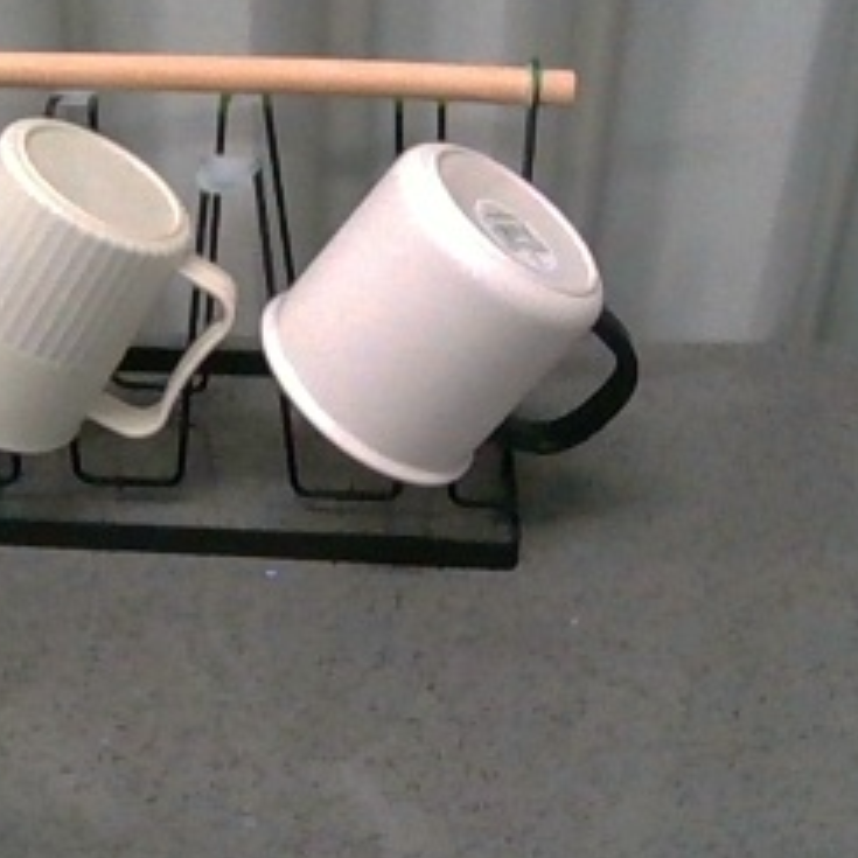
I'm wondering whether the cup @ [457, 285] is less wide than 20 cm.
Answer: yes
distance camera the white mug @ [64, 239]
Answer: roughly 46.0 cm
Measure the straight-line distance from the white mug @ [64, 239] to the cup @ [457, 285].
Answer: roughly 12.9 cm
